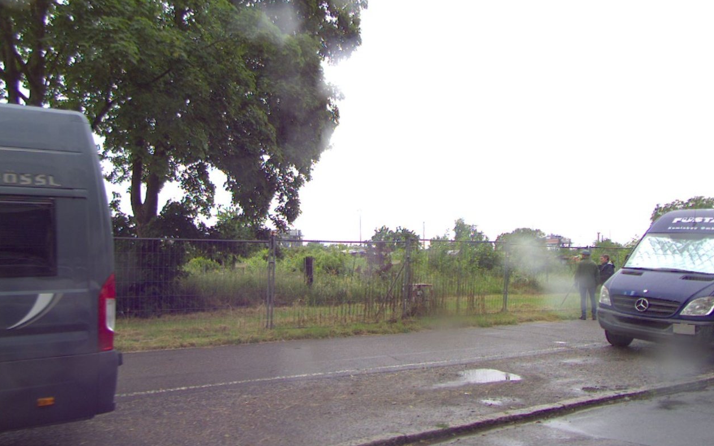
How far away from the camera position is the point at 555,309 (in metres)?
16.2

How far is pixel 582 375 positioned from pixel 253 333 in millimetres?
5836

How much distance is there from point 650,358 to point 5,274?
954 centimetres

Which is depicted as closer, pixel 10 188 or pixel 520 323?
pixel 10 188

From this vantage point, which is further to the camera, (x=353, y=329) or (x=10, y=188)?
(x=353, y=329)

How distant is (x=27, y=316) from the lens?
3.75m

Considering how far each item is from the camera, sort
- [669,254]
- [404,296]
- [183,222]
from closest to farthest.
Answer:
1. [669,254]
2. [404,296]
3. [183,222]

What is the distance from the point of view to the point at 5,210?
150 inches

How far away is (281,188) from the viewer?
17.4m

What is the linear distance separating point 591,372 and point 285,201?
37.8ft

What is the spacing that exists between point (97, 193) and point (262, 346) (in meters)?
5.61

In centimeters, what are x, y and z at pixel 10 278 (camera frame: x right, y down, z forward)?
(-246, 38, 370)

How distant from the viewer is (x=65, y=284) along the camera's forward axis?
12.9ft

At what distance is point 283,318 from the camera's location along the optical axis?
12.6 m

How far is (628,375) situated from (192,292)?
44.3ft

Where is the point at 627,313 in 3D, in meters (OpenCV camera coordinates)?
(4.51, 1.47, 9.87)

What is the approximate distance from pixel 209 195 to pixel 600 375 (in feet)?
52.7

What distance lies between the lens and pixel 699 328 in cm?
940

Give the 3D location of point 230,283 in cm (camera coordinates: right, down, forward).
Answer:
(-473, 217, 2026)

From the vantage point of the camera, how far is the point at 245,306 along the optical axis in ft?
56.1

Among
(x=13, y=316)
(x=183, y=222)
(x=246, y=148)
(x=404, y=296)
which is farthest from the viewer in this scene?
(x=183, y=222)

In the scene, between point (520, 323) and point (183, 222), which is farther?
point (183, 222)

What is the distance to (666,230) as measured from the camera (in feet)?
36.3
